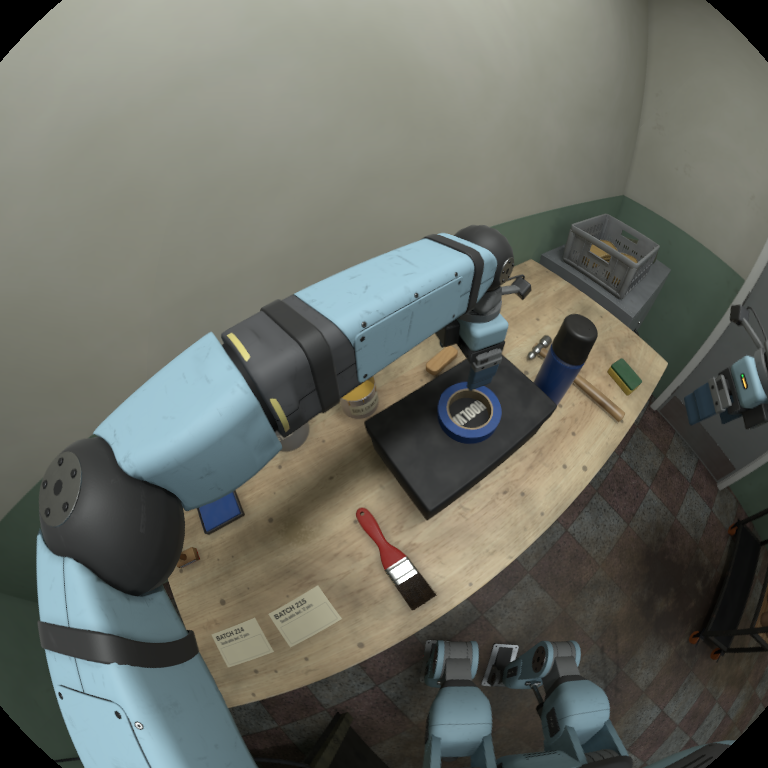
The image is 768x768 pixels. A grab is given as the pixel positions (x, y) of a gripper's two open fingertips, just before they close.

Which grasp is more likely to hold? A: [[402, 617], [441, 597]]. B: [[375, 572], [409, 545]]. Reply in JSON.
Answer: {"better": "B", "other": "slips"}

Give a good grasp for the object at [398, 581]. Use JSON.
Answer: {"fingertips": [[376, 576], [415, 550]]}

